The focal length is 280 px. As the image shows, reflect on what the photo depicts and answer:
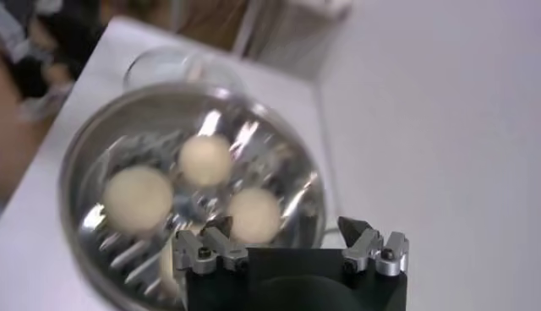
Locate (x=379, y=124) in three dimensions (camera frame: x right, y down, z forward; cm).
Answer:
(22.9, -7.0, 60.0)

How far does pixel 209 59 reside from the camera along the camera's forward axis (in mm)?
753

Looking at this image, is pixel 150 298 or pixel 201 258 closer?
pixel 201 258

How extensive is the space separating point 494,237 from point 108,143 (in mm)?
511

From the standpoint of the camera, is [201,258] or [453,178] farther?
[453,178]

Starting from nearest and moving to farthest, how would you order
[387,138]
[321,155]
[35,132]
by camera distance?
[387,138] < [321,155] < [35,132]

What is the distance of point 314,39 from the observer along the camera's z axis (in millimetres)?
1005

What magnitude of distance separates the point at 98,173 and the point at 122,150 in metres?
0.045

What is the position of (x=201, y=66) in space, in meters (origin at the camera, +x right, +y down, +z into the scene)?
(-0.162, -0.203, 0.622)

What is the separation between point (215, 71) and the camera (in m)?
0.735

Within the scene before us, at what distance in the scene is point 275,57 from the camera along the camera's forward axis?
1417 millimetres

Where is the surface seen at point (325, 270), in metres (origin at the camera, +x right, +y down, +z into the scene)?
(0.027, 0.060, 0.147)

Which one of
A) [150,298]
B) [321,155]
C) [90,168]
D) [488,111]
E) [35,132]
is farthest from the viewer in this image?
[35,132]

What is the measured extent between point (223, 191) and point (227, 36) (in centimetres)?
141.1

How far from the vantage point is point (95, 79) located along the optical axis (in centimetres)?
58.7

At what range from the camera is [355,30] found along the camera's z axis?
0.767 m

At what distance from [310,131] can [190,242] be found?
63.4 cm

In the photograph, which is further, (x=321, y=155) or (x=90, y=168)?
(x=321, y=155)

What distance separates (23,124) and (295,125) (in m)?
1.264

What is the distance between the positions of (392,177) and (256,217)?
317 mm

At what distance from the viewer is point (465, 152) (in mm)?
411

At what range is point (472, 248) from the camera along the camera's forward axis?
37.2cm

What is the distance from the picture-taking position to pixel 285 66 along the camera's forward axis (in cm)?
125.2
